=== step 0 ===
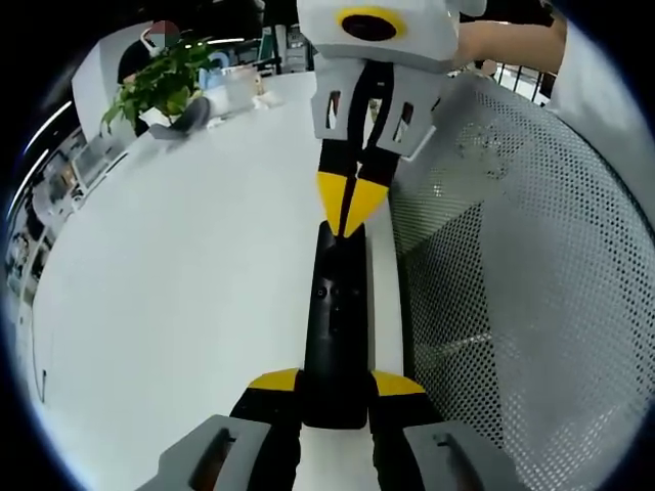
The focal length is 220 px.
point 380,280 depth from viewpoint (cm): 16.2
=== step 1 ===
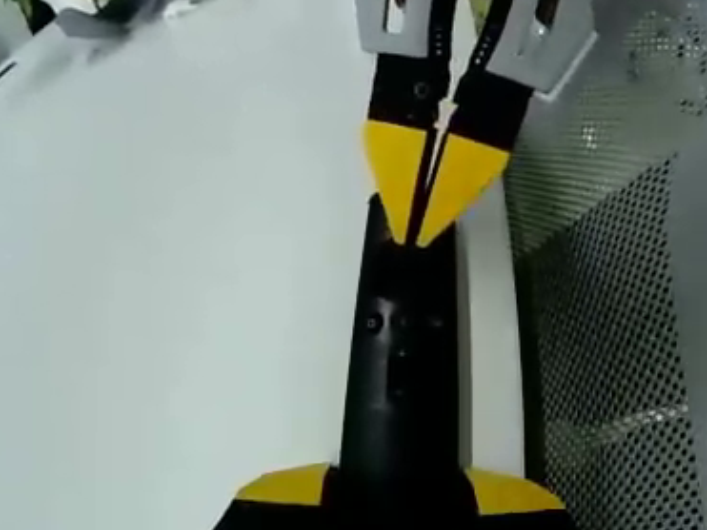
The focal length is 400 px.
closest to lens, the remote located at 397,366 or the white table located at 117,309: remote
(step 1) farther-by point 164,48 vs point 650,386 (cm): 24.5
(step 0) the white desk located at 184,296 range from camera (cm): 15.6
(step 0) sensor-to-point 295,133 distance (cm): 31.7
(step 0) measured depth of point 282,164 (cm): 25.9
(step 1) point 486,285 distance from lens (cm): 16.1
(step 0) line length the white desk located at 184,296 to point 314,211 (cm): 14.8
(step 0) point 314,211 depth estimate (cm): 20.7
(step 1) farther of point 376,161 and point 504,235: point 504,235
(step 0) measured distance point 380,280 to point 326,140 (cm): 10.8
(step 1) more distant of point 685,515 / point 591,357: point 591,357
